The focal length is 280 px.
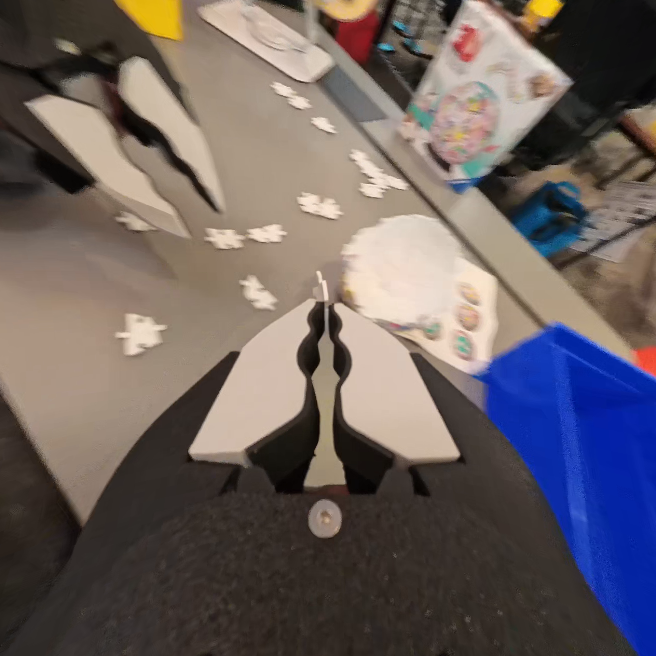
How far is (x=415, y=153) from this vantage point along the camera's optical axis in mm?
562

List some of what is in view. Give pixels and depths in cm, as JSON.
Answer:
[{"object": "white tray", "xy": [270, 42], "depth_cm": 53.0}]

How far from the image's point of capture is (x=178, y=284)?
11.15 inches

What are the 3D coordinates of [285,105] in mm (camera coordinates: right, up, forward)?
(-73, 386, 478)

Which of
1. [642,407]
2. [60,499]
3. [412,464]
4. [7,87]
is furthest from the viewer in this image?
[642,407]

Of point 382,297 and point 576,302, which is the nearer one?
point 382,297

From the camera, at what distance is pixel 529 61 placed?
39.9 centimetres

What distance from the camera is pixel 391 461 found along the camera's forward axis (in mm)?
64

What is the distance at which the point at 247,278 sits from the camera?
313mm

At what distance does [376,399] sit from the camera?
77 millimetres

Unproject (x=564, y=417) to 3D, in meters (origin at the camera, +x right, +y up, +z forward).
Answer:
(0.213, -0.081, 0.249)

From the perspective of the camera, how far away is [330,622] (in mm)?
38

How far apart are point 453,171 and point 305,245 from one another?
383 mm

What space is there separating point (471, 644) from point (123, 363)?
0.28m

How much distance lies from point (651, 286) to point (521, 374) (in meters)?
3.27

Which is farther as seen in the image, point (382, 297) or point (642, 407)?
point (642, 407)

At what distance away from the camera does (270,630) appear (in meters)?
0.04

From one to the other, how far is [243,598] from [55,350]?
281 millimetres
